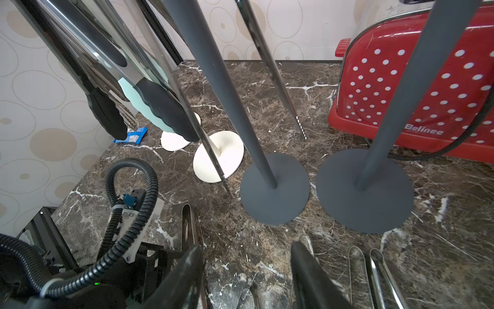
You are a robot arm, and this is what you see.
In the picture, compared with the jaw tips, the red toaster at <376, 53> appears higher.
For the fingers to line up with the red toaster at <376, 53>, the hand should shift 16.3 cm right.
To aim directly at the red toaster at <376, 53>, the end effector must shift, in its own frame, up.
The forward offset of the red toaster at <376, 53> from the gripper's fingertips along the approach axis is 18.7 cm.
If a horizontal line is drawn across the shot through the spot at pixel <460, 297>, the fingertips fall above it.
